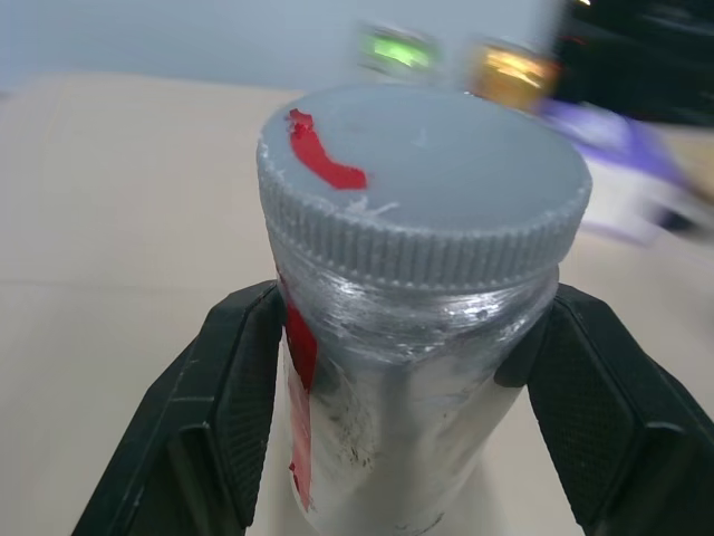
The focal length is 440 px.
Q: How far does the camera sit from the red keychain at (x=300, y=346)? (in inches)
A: 3.1 in
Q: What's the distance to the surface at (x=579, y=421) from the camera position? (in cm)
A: 7.0 cm
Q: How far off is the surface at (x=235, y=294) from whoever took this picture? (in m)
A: 0.084 m
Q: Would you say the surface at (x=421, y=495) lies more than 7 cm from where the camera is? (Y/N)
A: Y
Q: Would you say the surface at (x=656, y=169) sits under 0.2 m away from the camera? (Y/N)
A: N
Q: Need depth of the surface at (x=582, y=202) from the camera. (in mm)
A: 66 mm
